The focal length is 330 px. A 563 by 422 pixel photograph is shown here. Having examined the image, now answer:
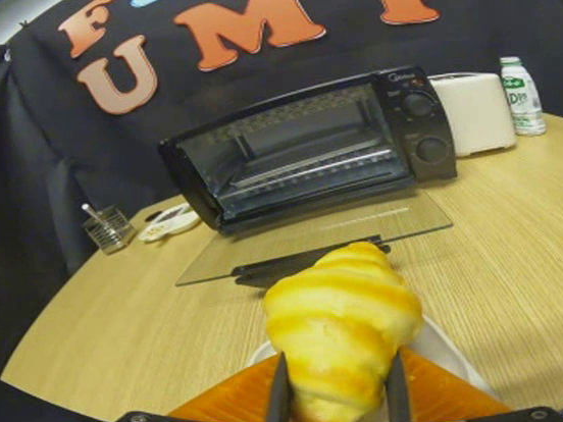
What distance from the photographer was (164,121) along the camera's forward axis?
0.997 metres

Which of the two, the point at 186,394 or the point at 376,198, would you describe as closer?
the point at 186,394

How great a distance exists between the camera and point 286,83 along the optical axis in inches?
34.76

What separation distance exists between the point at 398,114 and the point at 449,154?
0.296ft

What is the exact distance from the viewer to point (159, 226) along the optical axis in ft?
2.358

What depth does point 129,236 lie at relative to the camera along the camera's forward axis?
0.761 m

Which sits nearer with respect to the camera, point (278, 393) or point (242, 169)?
point (278, 393)

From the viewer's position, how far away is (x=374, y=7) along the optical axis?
708mm

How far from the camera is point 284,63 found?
0.850 m

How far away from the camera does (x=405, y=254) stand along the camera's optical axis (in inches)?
11.91

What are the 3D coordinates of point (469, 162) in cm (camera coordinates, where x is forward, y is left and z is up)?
(44.8, -28.2, 9.2)

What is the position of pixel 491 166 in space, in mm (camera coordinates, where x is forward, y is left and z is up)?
(411, -297, 82)

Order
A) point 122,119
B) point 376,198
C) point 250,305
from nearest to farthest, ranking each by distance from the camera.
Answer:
point 250,305 → point 376,198 → point 122,119

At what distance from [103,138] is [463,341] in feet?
4.021

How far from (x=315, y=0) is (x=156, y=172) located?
0.806 meters

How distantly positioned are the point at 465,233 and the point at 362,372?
0.242m

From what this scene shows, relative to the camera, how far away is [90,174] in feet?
3.766

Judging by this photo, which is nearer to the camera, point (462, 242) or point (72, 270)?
point (462, 242)

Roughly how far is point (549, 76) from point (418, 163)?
2.626ft

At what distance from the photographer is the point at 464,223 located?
1.016 ft

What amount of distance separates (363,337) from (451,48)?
3.098ft

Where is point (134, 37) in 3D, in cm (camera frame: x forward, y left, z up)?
(82.8, 48.5, 62.4)

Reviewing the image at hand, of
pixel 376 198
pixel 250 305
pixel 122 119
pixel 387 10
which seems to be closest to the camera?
pixel 250 305
